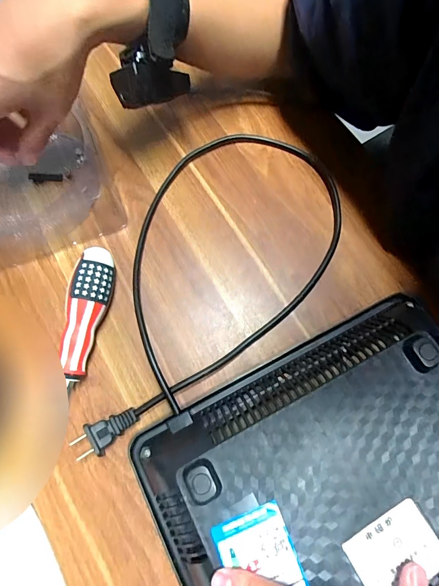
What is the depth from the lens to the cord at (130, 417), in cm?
33.0
